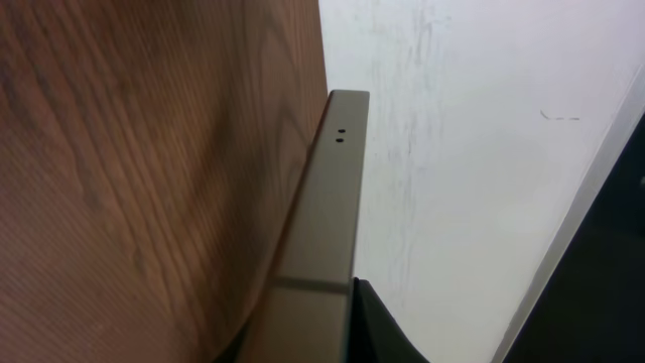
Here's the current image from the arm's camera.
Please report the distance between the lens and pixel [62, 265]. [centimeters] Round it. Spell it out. Twenty-seven centimetres.
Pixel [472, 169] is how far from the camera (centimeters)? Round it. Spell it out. Forty-six centimetres.
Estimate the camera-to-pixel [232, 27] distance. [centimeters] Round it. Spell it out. Thirty-three centimetres.
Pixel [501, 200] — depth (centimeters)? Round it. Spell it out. Forty-six centimetres.
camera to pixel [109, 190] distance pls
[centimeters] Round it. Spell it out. Twenty-eight centimetres.
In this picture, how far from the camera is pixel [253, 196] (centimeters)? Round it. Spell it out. Forty-four centimetres.
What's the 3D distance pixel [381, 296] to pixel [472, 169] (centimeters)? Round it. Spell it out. Forty-seven centimetres.
